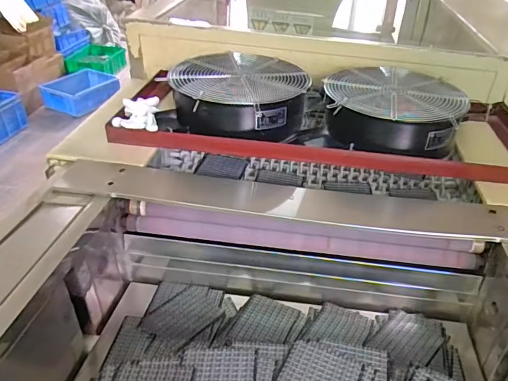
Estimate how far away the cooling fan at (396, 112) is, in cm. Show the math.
Edge pixels: (324, 94), (469, 109)
True size: about 34.3 cm
Apparent size = sqrt((469 - 324)^2 + (109 - 94)^2) = 146 px
Focal length: about 420 px
Depth = focal length * true size / apparent size = 420 * 34.3 / 146 = 98.7 cm
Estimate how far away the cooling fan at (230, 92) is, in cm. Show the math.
Edge pixels: (166, 75), (308, 89)
True size: about 33.1 cm
Apparent size = sqrt((308 - 166)^2 + (89 - 75)^2) = 143 px
Depth = focal length * true size / apparent size = 420 * 33.1 / 143 = 97.2 cm
